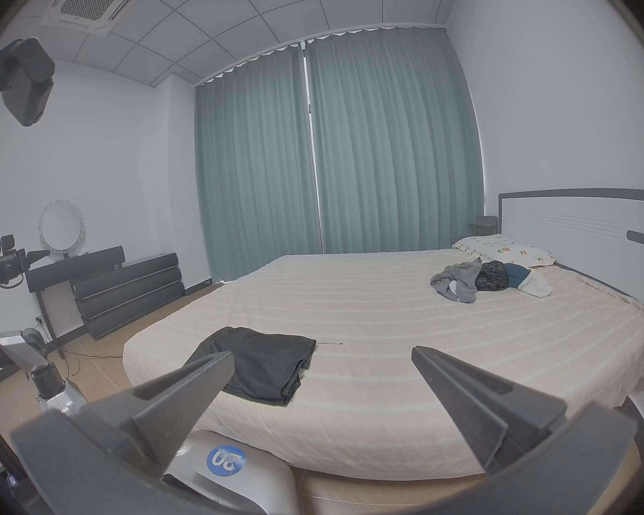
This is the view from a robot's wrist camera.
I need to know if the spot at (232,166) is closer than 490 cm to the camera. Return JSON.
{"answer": true}
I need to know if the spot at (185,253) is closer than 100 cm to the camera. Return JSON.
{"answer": false}
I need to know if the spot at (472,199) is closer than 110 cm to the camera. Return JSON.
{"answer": false}
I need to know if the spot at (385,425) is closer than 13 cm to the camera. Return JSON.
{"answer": false}
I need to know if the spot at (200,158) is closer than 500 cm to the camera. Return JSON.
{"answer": true}
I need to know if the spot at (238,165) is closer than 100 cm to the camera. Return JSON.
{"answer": false}
